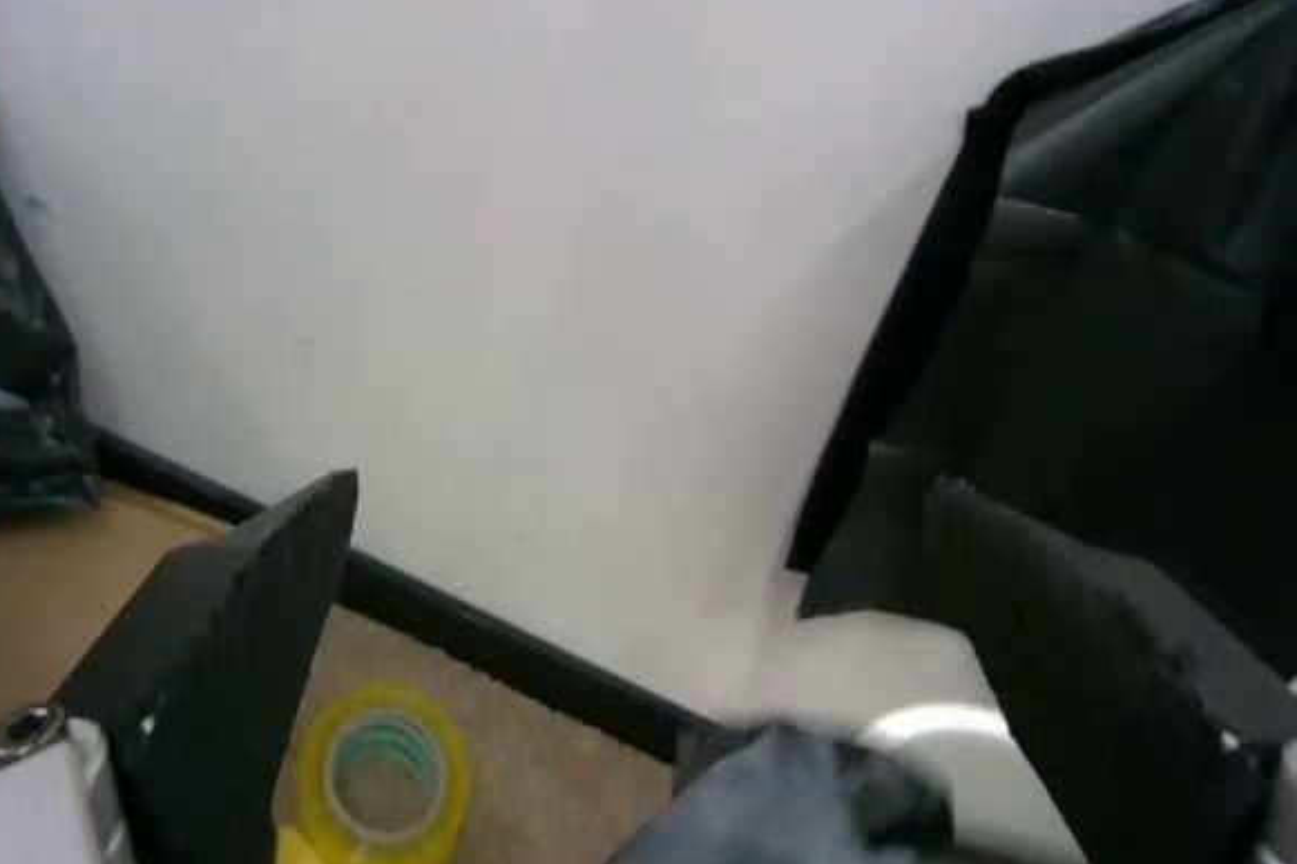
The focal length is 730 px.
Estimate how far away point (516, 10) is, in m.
0.429
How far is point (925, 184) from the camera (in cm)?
42.9
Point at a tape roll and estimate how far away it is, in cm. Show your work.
Pixel: (387, 851)
Opposite edges: (300, 802), (467, 802)
Apparent size = 467 - 300 = 167 px
Physical size ~ 11.7 cm
Distance = focal length * physical size / apparent size = 730 * 11.7 / 167 = 51.1 cm
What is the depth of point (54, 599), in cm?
50.6
